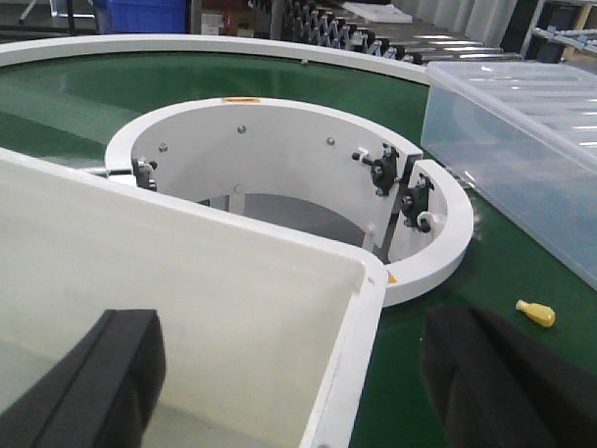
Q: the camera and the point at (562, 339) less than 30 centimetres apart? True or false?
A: False
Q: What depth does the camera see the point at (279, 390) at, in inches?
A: 15.3 inches
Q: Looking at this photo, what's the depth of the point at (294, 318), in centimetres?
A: 35.0 centimetres
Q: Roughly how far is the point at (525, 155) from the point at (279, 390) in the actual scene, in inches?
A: 23.2 inches
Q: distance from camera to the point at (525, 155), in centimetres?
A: 77.3 centimetres
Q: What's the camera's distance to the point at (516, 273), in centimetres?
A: 70.3 centimetres
